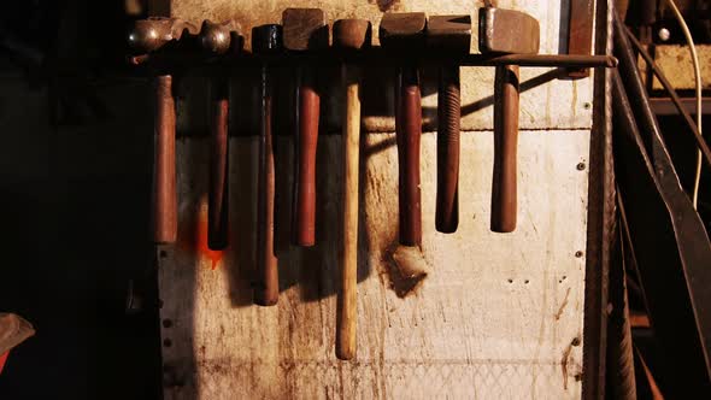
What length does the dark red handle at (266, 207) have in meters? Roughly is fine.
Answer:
0.4 meters
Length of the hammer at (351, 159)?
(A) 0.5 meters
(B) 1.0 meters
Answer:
(A) 0.5 meters
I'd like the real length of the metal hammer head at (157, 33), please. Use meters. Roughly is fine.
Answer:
0.1 meters
